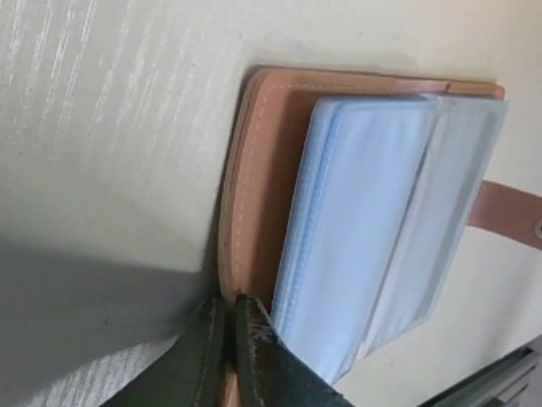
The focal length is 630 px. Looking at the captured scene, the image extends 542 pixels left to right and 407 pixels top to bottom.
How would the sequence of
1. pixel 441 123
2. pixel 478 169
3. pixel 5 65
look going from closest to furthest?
pixel 5 65
pixel 441 123
pixel 478 169

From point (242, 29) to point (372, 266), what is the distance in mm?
100

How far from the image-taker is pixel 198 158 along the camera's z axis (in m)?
0.127

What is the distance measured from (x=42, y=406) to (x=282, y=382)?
0.055 meters

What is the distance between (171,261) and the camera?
13.2 cm

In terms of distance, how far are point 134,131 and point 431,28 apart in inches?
4.41

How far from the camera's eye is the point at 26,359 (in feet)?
0.361

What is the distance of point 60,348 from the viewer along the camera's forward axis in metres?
0.116

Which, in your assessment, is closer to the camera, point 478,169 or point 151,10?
point 151,10

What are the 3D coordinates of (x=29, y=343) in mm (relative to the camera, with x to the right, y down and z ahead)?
(-43, 25, 109)

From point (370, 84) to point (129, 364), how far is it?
0.092m

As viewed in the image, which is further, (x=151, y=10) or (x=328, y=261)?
(x=328, y=261)

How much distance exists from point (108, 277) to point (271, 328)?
0.107 feet

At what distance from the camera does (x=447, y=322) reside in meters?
0.348

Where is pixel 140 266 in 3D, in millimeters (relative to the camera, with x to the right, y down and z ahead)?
(-26, 13, 125)

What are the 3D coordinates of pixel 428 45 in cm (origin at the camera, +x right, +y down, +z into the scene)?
(4.6, -4.6, 19.1)

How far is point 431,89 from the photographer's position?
201 mm

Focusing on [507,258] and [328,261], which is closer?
[328,261]

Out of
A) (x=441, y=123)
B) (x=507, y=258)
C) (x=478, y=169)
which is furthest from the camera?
(x=507, y=258)

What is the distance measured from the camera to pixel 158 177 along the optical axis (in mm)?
120

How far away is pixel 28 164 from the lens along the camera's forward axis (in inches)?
3.77

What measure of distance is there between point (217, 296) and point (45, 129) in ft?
0.201

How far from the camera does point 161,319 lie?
0.451ft
